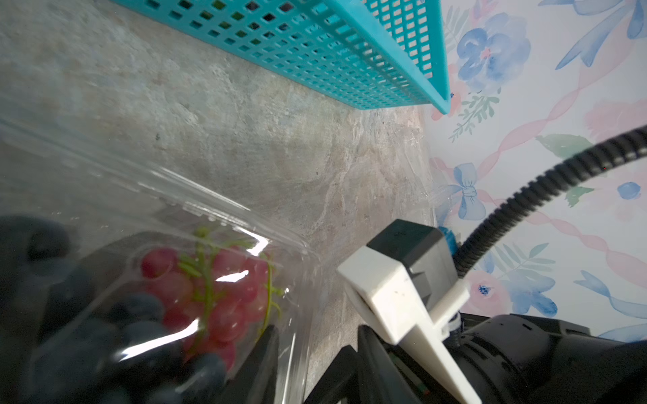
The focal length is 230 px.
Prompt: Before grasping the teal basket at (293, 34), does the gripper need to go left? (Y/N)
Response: Y.

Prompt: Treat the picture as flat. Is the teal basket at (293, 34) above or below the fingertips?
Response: Above.

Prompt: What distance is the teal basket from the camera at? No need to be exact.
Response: 5 in.

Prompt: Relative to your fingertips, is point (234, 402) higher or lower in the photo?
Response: Lower.

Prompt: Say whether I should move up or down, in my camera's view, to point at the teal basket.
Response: Up.

